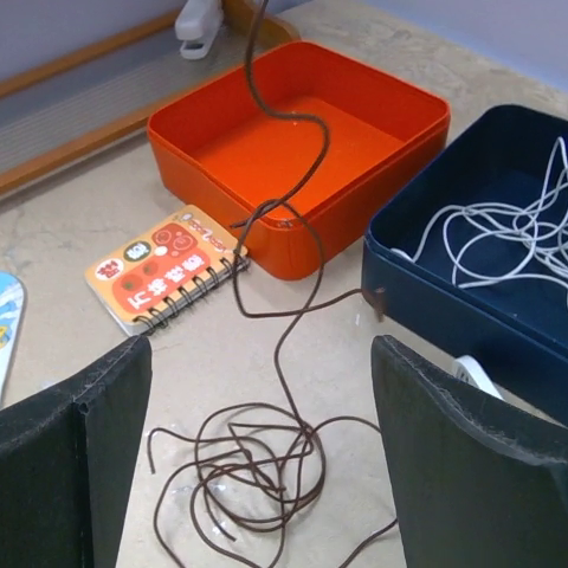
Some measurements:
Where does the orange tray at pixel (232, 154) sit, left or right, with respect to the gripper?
left
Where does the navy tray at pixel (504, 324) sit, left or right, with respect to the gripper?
right
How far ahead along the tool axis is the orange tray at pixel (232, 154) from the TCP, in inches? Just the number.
12.3
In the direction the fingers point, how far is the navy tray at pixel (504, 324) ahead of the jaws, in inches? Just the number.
3.0
